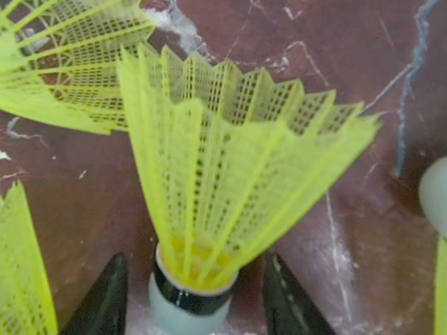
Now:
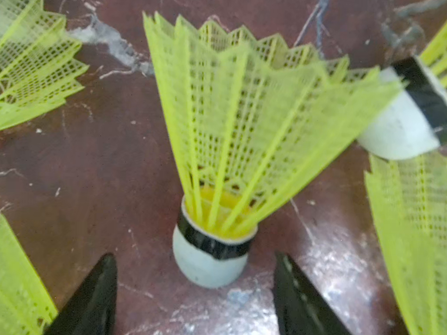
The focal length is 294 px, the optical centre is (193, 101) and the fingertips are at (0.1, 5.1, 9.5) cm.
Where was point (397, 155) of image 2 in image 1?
out of view
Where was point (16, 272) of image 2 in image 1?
[24, 254]
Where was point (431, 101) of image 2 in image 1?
out of view
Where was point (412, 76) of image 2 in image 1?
out of view
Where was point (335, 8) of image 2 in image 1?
[426, 74]
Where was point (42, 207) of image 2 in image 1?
[59, 186]
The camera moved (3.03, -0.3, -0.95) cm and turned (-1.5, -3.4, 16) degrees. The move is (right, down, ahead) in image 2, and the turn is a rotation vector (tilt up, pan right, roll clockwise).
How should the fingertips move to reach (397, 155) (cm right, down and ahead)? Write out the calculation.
Match in image 1: out of view, so can't triangulate
Depth by eye ~ 8.7 cm
Right of the camera = (x - centre x) * depth / focal length = (397 - 193) * 8.7 / 294 = 6.0 cm
Down from the camera = (y - centre y) * depth / focal length = (155 - 101) * 8.7 / 294 = 1.6 cm
Offset = (right, down, depth) - fingertips = (6.0, 1.6, 8.7) - (0.1, 5.1, 9.5) = (5.9, -3.5, -0.8) cm
Between the fingers? no
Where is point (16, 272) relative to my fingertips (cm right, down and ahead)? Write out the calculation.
Match in image 1: (24, 254)
Lens distortion: small
With the camera's turn undone = (24, 254) rotated by (1.5, 3.4, -16) degrees = (94, 277)
Parallax in x = 94 - 16 = 78 px
Pixels from centre = 94 - 193 = -99 px
Depth = (focal length * move right - pixels from centre * move ahead) / parallax = (294 * 3.03 - (-99) * (-0.95)) / 78 = (890.82 - 94.05) / 78 = 796.77 / 78 = 10.2 cm
Right of the camera ~ -6.1 cm
Down from the camera ~ 5.5 cm
Offset = (right, down, depth) - fingertips = (-6.1, 5.5, 10.2) - (0.1, 5.1, 9.5) = (-6.2, 0.4, 0.7) cm
Between the fingers? no
